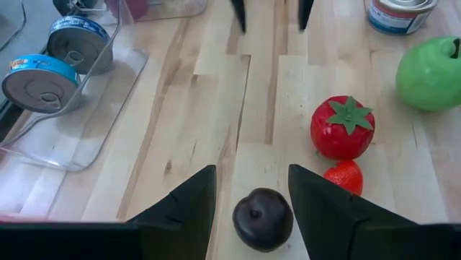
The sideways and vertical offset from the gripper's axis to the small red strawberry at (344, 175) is 102 millimeters to the right and 66 millimeters down.
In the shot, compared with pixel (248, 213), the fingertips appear higher.
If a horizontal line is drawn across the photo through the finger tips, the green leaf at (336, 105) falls above it.
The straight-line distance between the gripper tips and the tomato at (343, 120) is 160 millimeters.
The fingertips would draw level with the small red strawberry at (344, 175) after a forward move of 109 millimeters.
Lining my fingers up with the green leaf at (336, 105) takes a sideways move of 97 millimeters to the right.
